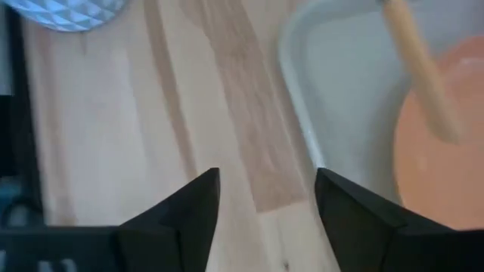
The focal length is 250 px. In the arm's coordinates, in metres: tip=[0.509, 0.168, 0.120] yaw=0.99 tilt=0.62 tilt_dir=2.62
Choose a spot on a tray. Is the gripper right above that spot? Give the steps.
Tray: at (351, 106)
Spot straight below the gripper: (259, 191)
Error right in the image ≈ 0.087 m
Error up in the image ≈ 0.077 m
Image right, in the arm's axes = (cos(yaw), sin(yaw)) = (cos(0.99), sin(0.99)) = (0.549, 0.836)
Image up, in the arm's axes = (-sin(yaw), cos(yaw)) = (-0.836, 0.549)
Move = error right × image right + error up × image up = 0.087 × (0.549, 0.836) + 0.077 × (-0.836, 0.549) = (-0.017, 0.115) m
Goal = tip + move = (0.509, 0.168) + (-0.017, 0.115) = (0.492, 0.283) m
Distance to move = √((-0.017)² + 0.115²) = 0.116 m
Lined up (within 0.02 m)? 0.116 ≥ 0.02, so no
